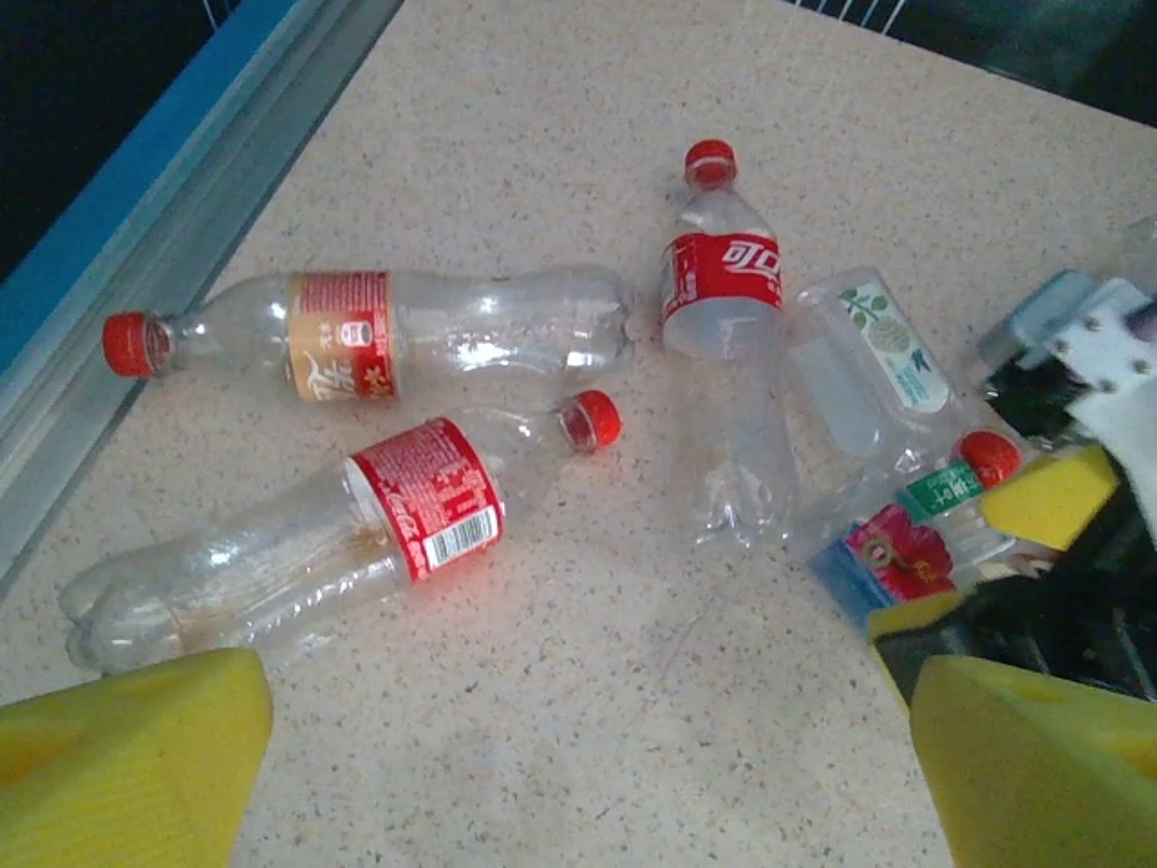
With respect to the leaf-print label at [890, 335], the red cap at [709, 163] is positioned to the left in the frame.
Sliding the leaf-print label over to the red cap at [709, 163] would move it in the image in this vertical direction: up.
